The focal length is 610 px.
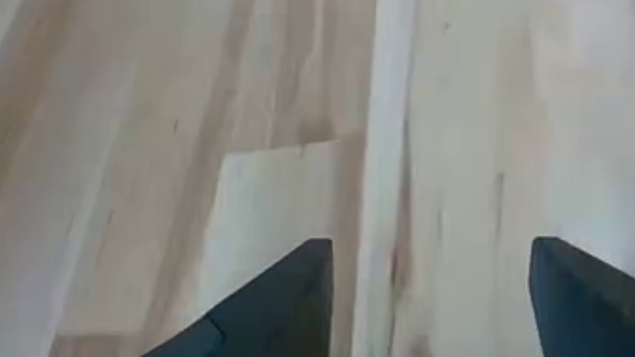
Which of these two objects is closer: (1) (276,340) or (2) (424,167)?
(1) (276,340)

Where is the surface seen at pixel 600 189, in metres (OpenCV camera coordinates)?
(0.061, 0.003, 0.126)

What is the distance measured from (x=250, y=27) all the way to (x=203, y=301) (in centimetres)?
9.1

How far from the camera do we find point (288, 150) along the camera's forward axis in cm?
17.0

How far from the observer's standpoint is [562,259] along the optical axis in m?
0.091

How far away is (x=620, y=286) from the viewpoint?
0.080 metres

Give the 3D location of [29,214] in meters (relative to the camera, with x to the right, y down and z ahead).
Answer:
(-0.090, 0.011, 0.203)

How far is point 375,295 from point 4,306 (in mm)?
115

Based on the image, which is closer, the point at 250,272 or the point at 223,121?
the point at 250,272

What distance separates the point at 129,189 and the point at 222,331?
0.127 m

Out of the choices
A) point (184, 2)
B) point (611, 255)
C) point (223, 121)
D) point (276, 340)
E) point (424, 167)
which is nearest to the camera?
point (276, 340)

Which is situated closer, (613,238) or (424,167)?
(613,238)

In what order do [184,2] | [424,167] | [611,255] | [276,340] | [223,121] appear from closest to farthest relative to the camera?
[276,340]
[611,255]
[424,167]
[223,121]
[184,2]

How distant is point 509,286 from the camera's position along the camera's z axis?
12.6cm

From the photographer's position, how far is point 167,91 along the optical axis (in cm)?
20.3

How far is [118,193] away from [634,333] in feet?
0.512

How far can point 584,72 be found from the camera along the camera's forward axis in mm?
141

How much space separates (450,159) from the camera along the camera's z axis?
0.146 metres

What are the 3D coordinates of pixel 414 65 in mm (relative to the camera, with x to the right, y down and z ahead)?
(27, -31, 165)

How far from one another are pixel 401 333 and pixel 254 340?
0.227 ft

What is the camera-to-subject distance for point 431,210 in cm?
14.2

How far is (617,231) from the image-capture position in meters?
0.121
